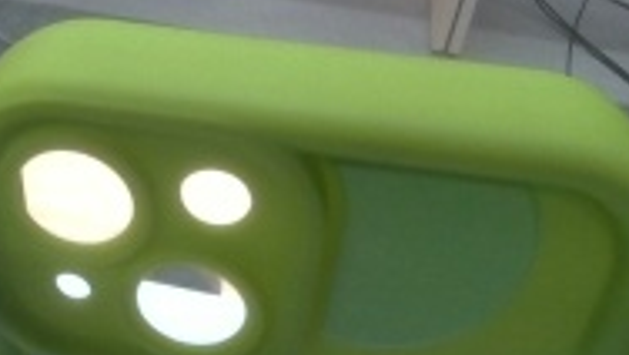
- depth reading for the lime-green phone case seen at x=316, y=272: 0.08 metres
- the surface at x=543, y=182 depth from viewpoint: 0.07 metres
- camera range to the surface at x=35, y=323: 0.08 metres
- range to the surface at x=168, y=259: 0.08 metres
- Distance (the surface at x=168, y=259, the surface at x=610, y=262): 0.05 metres
